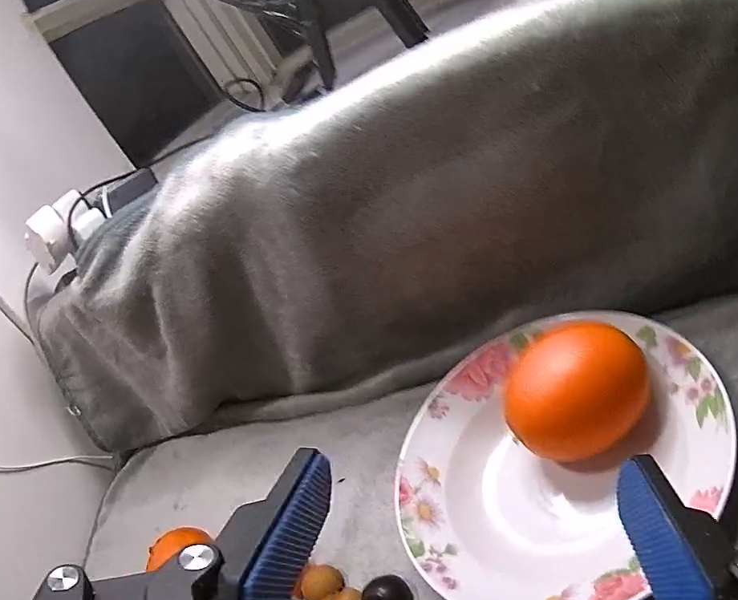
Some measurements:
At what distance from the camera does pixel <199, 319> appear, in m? Around 0.356 m.
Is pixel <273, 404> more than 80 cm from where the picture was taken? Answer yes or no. No.
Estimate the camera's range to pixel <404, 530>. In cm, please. Around 23.3 cm.
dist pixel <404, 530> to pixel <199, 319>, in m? Around 0.215 m.
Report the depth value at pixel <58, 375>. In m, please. Around 0.474 m.
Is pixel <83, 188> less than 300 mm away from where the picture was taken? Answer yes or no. No.
